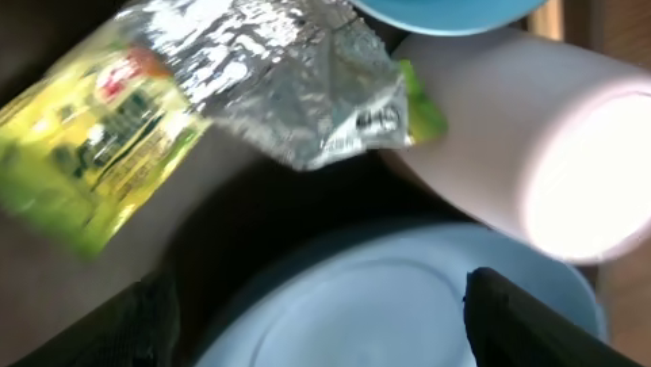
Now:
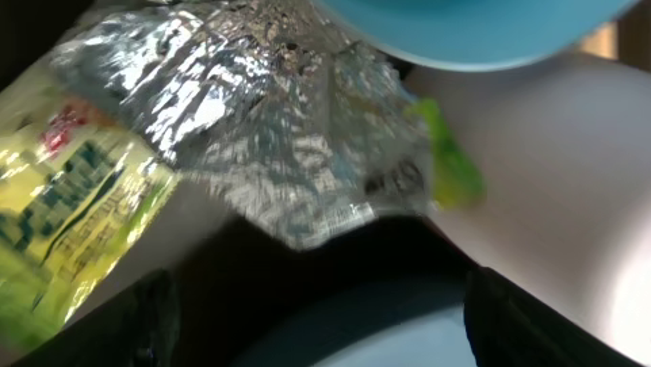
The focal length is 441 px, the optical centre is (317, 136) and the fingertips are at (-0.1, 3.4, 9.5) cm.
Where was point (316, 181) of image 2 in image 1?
[318, 124]
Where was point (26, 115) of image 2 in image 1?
[93, 65]
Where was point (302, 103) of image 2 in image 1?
[308, 68]
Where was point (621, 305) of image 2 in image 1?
[537, 205]
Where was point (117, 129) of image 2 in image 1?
[161, 81]
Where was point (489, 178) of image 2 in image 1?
[450, 120]
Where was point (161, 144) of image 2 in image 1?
[194, 97]
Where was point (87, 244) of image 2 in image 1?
[130, 176]
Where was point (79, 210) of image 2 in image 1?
[125, 147]
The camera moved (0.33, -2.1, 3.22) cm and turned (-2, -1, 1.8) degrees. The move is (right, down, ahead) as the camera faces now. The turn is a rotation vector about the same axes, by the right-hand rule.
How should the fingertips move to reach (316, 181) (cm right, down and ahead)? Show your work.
Same point in image 1: (318, 124)
Lens distortion: small
Without the rotation = (318, 124) rotated by (2, 1, -1.8) degrees = (325, 108)
Shift in y = 108 - 181 = -73 px
Pixels from centre = 108 - 136 = -28 px
Depth = (focal length × move down - pixels from centre × move ahead) / shift = (441 × (-2.1) - (-28) × 3.22) / (-73) = (-926.1 - (-90.16)) / (-73) = -835.94 / (-73) = 11.5 cm
Right of the camera = (x - centre x) × depth / focal length = (316 - 317) × 11.5 / 441 = 0.0 cm
Down from the camera = (y - centre y) × depth / focal length = (181 - 136) × 11.5 / 441 = 1.2 cm
From the fingertips = (right, down, depth) - fingertips = (0.0, 1.2, 11.5) - (-0.1, 3.4, 9.5) = (0.1, -2.2, 2.0) cm
Between the fingers? no
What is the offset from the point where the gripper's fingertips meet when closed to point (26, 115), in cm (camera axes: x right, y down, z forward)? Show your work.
Same point in image 1: (93, 65)
Lens distortion: small
Without the rotation = (93, 65) rotated by (2, 1, -1.8) degrees = (99, 57)
Shift in x = 99 - 26 = 73 px
Pixels from centre = 99 - 317 = -218 px
Depth = (focal length × move right - pixels from centre × move ahead) / shift = (441 × 0.33 - (-218) × 3.22) / 73 = (145.53 - (-701.96)) / 73 = 847.49 / 73 = 11.6 cm
Right of the camera = (x - centre x) × depth / focal length = (26 - 317) × 11.6 / 441 = -7.7 cm
Down from the camera = (y - centre y) × depth / focal length = (115 - 136) × 11.6 / 441 = -0.6 cm
From the fingertips = (right, down, depth) - fingertips = (-7.7, -0.6, 11.6) - (-0.1, 3.4, 9.5) = (-7.6, -4.0, 2.1) cm
Between the fingers? no
